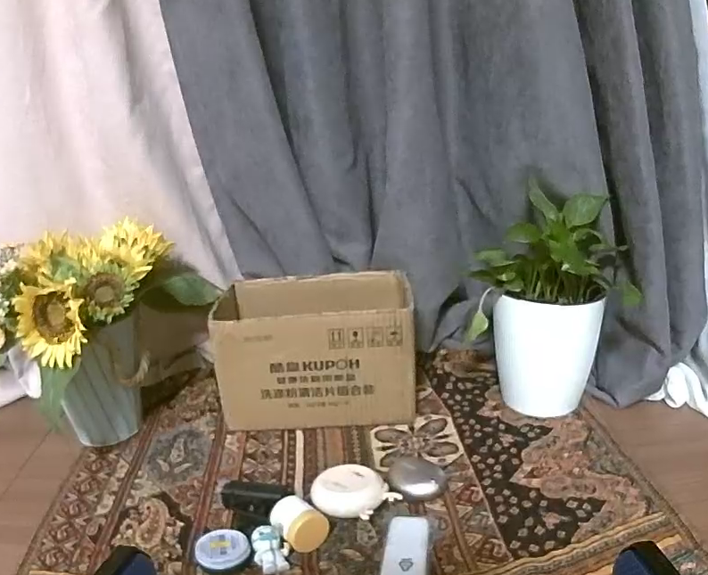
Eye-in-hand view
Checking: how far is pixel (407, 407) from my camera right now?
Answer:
629 mm
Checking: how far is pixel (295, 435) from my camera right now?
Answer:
632 mm
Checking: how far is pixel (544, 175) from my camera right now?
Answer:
645 mm
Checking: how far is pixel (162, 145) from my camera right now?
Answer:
703 mm
